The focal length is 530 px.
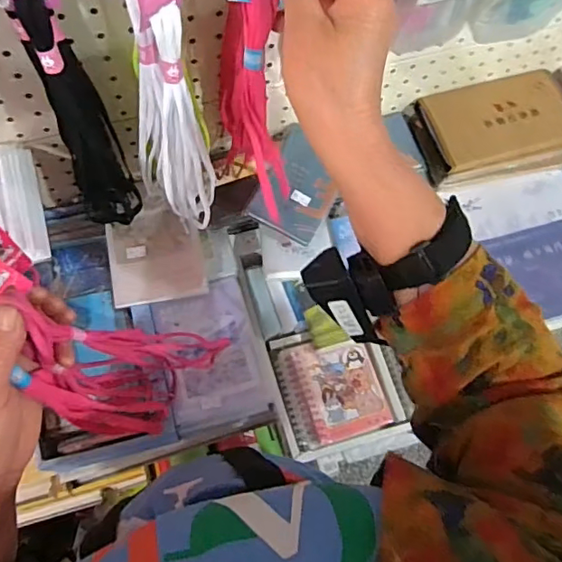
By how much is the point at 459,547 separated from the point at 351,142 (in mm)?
221

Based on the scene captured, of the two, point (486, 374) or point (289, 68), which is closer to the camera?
point (289, 68)

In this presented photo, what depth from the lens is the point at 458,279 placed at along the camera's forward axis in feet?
1.105

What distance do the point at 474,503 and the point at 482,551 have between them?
0.107ft

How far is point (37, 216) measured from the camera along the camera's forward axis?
479mm

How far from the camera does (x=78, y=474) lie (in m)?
0.599

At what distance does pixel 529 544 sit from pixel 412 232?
171 mm

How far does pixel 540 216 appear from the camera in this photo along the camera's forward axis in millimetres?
683

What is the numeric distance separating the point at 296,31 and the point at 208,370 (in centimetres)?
36.6

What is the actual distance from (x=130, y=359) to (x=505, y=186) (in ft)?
1.629

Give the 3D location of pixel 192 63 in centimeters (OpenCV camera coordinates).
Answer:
(-8.2, -19.9, 48.3)

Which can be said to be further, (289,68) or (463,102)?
(463,102)

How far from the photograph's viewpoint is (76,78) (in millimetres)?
428

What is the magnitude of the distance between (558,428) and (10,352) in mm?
329

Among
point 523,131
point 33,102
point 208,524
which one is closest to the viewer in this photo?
point 208,524

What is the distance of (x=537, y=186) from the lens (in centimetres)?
68.5

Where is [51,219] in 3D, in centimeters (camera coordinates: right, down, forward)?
(-26.0, -7.0, 59.4)

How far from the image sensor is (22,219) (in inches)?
18.37

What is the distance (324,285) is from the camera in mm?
345

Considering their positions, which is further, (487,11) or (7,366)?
(487,11)

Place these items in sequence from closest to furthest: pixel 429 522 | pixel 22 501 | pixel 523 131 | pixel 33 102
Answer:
pixel 429 522, pixel 33 102, pixel 22 501, pixel 523 131

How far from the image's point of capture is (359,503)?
1.052ft

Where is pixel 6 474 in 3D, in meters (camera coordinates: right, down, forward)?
(-0.181, 0.128, 0.346)
